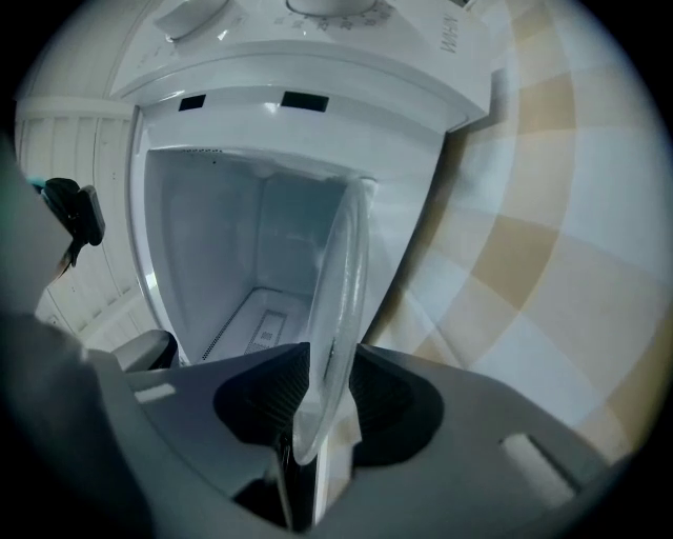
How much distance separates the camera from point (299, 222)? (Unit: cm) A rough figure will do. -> 33 cm, roughly.
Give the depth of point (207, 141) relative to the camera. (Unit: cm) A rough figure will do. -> 7 cm, roughly.
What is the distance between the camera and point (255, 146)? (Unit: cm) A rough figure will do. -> Maybe 8 cm.
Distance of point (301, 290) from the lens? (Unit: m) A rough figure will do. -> Its depth is about 0.41 m.
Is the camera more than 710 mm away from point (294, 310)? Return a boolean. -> False
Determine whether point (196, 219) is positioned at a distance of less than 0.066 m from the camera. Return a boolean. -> False
